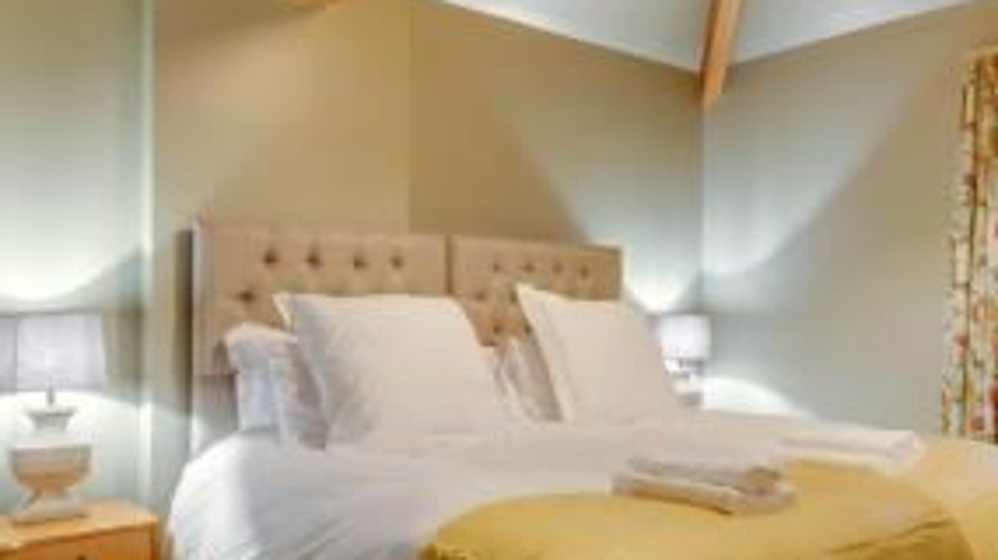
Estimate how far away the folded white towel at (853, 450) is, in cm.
229.7
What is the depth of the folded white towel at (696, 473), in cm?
180.7
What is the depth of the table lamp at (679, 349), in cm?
447.3
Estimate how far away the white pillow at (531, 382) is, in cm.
329.4
